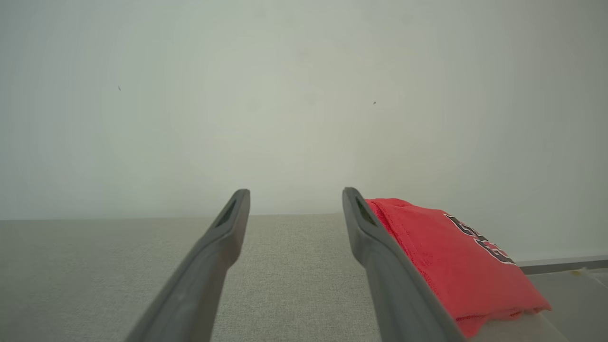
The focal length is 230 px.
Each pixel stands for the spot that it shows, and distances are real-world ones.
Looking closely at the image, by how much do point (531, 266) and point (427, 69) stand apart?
28.79 inches

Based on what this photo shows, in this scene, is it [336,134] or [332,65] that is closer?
[332,65]

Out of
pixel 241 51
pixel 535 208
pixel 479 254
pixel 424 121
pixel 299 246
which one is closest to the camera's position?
pixel 479 254

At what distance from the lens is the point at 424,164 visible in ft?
1.917

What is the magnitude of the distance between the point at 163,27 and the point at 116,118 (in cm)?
23.3

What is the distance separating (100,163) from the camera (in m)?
0.563

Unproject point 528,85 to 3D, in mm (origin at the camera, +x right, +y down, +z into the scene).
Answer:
(529, -198, 524)

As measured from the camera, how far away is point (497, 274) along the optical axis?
0.251 metres

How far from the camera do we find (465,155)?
57.9 centimetres

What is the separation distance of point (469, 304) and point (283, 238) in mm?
254

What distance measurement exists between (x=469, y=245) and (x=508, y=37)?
1.647 feet

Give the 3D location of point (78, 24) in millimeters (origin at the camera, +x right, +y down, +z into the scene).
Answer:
(-467, -303, 458)

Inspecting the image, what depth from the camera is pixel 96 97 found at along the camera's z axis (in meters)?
0.510

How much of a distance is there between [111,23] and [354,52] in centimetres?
50.7

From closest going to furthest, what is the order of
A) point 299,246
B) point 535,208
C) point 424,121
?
point 299,246
point 424,121
point 535,208

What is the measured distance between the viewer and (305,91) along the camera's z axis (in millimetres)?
519

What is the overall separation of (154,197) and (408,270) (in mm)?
674

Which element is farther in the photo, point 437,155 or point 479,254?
point 437,155

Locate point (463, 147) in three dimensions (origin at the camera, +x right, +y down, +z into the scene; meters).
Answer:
(0.399, -0.055, 0.572)

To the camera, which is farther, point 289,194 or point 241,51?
point 289,194

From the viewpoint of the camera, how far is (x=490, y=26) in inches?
19.09

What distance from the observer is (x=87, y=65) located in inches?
19.18

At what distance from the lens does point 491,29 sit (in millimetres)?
486
